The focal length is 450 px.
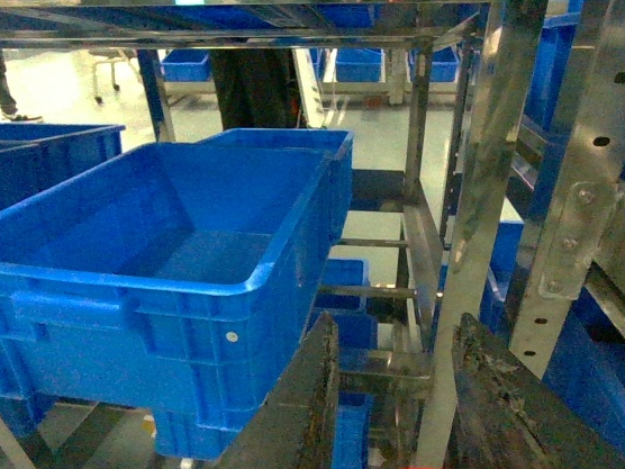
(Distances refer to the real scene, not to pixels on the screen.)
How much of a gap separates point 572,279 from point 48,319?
0.482 metres

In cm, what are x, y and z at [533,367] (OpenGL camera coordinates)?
(25.5, -15.4, -50.7)

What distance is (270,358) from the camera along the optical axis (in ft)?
1.376

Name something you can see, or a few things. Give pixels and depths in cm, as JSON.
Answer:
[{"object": "steel shelf", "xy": [485, 195], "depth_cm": 37.7}]

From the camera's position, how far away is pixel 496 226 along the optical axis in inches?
15.76

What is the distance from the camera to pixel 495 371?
0.253 feet

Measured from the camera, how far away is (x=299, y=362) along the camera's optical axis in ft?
0.267

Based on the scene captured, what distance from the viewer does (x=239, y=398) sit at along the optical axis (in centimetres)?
40.7

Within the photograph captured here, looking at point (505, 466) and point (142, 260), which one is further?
point (142, 260)

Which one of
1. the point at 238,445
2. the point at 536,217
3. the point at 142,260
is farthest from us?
the point at 142,260

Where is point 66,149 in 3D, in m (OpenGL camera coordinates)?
(-0.556, 0.193, -1.038)

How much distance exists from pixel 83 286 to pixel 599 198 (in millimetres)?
445

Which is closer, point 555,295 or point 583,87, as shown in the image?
point 583,87

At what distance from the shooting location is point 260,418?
0.070 meters

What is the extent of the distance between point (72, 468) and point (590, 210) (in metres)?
1.008

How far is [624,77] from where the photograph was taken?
1.105 ft

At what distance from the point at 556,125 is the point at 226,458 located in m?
0.419

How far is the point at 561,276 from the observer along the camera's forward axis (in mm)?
437
